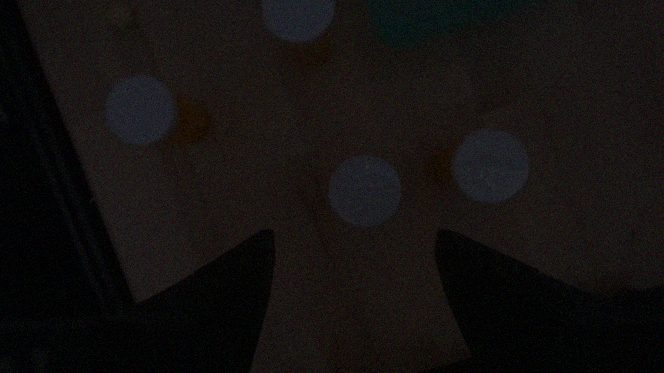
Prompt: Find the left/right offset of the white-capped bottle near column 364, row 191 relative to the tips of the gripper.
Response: 0.009 m to the right

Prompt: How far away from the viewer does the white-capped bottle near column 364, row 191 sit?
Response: 0.203 m

